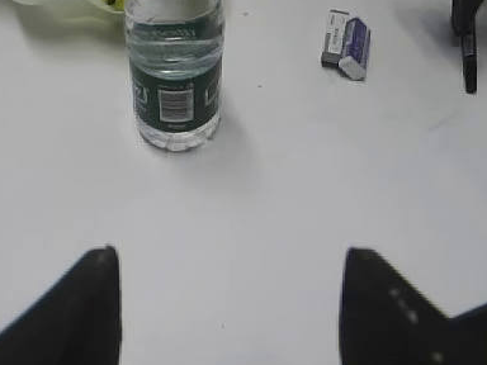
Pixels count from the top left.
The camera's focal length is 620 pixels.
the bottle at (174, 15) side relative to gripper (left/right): Left
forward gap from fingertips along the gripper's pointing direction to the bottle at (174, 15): 23.0 centimeters
